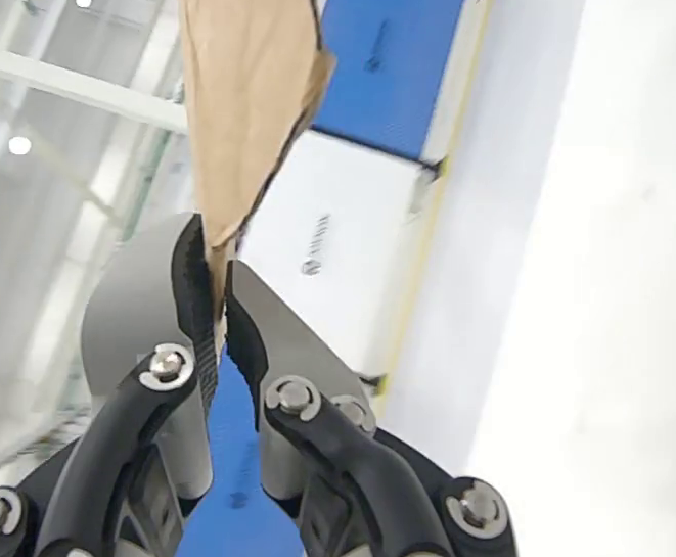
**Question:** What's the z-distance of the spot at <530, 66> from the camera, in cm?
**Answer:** about 230.7 centimetres

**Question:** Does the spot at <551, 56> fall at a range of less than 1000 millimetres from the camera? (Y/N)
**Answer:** N

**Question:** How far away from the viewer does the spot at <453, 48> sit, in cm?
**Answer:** about 325.0 centimetres

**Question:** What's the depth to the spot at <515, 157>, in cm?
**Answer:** about 215.5 centimetres

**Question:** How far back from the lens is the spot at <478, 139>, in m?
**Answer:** about 2.638 metres

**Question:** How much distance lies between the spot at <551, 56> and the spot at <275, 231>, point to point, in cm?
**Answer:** about 157.9 centimetres

